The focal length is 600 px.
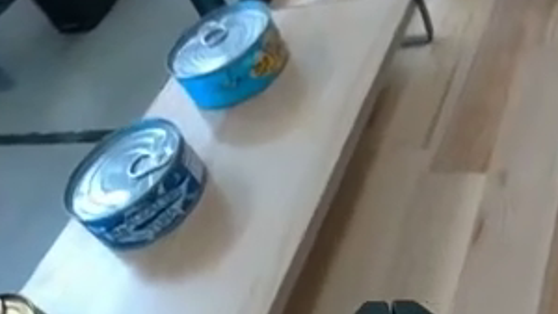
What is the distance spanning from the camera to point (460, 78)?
42.5 cm

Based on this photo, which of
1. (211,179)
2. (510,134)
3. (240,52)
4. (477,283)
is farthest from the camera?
(240,52)

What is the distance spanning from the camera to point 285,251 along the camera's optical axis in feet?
1.06

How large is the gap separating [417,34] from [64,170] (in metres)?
2.26

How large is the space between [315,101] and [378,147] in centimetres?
5.4

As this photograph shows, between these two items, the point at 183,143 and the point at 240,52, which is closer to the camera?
the point at 183,143

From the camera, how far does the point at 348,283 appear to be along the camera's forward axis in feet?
1.12

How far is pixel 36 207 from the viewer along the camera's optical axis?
2424 mm

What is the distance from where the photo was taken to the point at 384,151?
407 mm

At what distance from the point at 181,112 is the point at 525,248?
27.5cm

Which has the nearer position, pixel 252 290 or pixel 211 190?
pixel 252 290

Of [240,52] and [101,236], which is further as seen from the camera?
[240,52]

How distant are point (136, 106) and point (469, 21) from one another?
226.9 cm

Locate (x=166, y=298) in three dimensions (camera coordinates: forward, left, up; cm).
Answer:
(33.8, 6.2, -7.9)

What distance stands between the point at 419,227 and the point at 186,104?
21.6 cm

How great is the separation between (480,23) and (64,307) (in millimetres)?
356

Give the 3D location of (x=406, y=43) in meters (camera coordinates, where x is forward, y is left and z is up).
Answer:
(0.483, -0.102, 0.089)

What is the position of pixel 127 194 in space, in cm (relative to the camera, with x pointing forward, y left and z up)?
(37.0, 8.9, -2.3)

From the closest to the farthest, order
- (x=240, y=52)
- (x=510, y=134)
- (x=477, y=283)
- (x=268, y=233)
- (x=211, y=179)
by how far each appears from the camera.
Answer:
(x=477, y=283), (x=268, y=233), (x=510, y=134), (x=211, y=179), (x=240, y=52)

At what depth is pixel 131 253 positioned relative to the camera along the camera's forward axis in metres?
0.38

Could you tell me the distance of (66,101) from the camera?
2979 millimetres

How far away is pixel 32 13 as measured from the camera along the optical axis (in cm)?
398.2

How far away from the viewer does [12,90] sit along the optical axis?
335.5 centimetres
